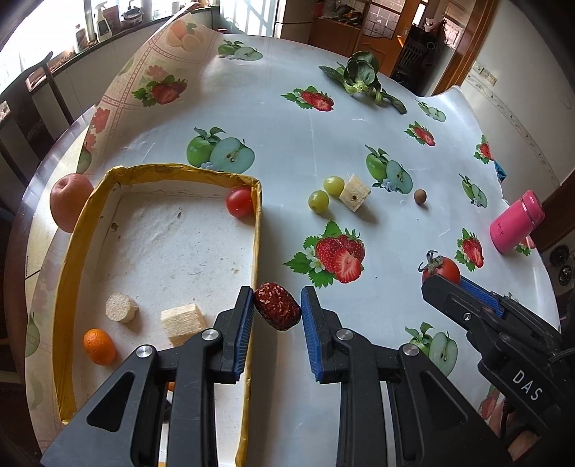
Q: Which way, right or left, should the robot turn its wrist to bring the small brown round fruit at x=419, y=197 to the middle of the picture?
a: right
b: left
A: a: right
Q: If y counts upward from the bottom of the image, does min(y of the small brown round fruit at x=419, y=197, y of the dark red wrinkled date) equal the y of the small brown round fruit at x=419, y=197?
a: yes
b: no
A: b: no
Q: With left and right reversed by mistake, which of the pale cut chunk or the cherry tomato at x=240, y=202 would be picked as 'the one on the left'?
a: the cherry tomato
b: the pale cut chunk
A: b: the pale cut chunk
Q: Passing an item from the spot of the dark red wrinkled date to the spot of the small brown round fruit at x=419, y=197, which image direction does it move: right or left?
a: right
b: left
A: a: right
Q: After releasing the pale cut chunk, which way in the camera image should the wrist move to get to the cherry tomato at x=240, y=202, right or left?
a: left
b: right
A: a: left
